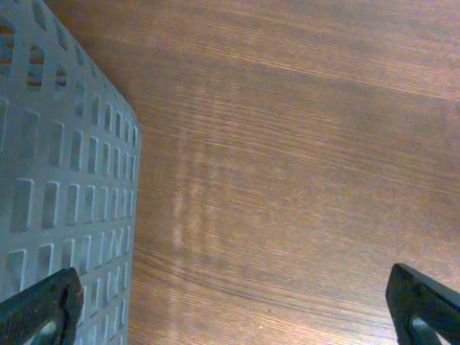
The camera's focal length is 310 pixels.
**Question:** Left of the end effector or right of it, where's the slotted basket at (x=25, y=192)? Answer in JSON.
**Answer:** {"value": "left"}

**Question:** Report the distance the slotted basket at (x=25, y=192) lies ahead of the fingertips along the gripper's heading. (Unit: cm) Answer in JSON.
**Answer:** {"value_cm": 6.6}

